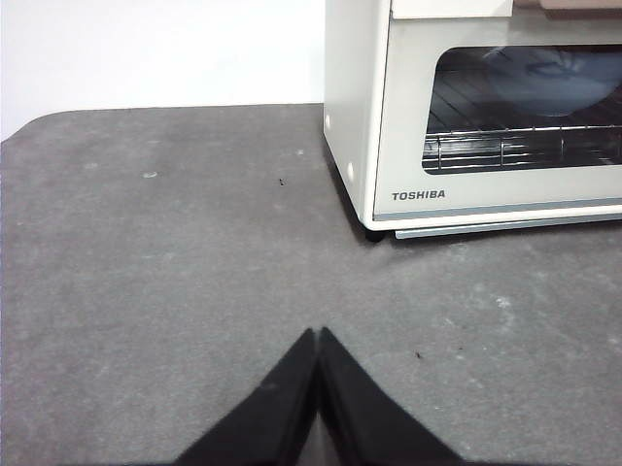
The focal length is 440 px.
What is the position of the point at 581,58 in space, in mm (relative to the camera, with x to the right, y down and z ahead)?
(175, -117, 295)

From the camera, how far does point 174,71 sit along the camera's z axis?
2.118 feet

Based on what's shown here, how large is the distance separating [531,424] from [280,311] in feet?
0.539

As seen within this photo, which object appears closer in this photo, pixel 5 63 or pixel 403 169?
pixel 403 169

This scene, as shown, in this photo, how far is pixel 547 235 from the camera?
1.276 feet

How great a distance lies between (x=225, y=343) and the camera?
0.930ft

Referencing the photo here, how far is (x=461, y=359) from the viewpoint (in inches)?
10.74

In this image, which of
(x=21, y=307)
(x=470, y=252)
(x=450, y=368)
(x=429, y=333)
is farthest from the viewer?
(x=470, y=252)

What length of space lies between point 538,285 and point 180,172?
14.80 inches

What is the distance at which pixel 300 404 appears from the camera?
91 millimetres

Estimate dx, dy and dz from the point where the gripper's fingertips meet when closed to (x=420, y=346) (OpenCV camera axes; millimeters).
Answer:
(64, 42, 159)

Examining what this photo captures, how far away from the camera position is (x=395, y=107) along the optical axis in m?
0.294

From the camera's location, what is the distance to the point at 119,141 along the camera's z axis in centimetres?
57.5

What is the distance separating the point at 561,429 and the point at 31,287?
0.360m

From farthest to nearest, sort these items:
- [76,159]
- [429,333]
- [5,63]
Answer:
[5,63], [76,159], [429,333]

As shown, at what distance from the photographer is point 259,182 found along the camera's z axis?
475 millimetres

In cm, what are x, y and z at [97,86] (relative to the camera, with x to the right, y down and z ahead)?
(-32.0, -21.3, 64.4)

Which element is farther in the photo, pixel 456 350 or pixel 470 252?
pixel 470 252

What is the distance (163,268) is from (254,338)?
10.9 cm

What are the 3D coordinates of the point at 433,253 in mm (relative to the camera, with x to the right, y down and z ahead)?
(96, 17, 365)

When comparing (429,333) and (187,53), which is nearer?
(429,333)

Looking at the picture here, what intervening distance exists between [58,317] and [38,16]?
489 mm

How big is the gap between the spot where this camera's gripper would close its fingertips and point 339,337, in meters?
0.169

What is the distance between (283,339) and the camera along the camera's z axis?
11.27 inches

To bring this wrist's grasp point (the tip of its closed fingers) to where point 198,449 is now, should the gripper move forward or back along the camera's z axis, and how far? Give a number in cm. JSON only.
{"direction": "back", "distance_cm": 5.2}

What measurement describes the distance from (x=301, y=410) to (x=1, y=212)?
44.8cm

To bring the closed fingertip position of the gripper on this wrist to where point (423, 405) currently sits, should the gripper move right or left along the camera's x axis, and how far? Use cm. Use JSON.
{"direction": "right", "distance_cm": 5.7}
